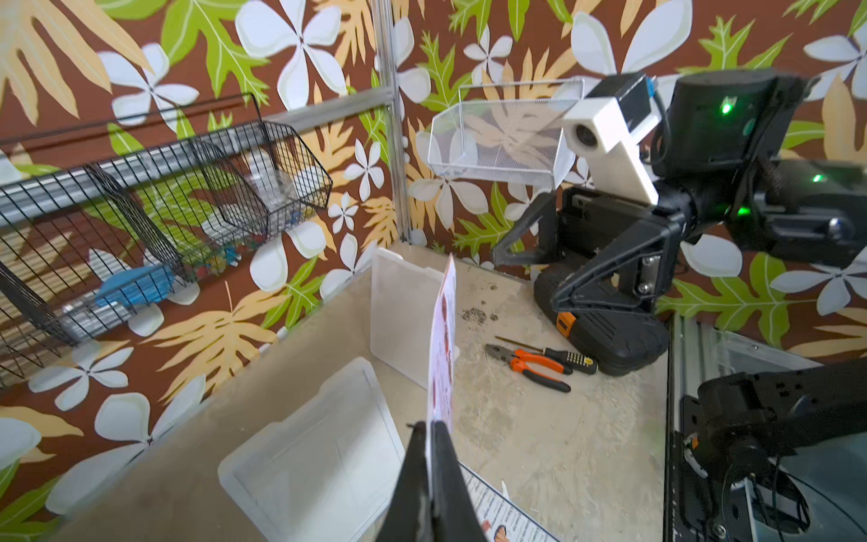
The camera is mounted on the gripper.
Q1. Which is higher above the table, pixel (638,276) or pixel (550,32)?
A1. Pixel (550,32).

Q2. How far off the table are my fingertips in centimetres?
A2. About 41 cm.

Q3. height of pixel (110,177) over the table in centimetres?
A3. About 38 cm.

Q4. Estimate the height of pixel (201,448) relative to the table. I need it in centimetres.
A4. About 0 cm.

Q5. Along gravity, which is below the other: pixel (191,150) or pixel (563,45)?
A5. Pixel (191,150).

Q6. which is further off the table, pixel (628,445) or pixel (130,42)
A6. Pixel (130,42).

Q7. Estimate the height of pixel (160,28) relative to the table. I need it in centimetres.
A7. About 52 cm.

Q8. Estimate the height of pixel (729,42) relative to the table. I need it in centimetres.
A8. About 47 cm.

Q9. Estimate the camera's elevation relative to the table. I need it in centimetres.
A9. About 51 cm.

